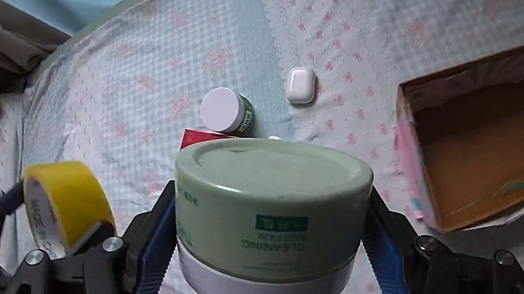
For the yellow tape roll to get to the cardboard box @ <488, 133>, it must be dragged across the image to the right.
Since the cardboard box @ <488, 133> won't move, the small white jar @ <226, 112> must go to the right in the image to meet it.
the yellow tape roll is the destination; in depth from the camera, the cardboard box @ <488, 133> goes closer
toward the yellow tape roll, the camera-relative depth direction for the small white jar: closer
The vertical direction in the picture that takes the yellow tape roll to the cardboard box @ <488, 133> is up.
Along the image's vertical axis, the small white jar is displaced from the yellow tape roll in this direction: up.
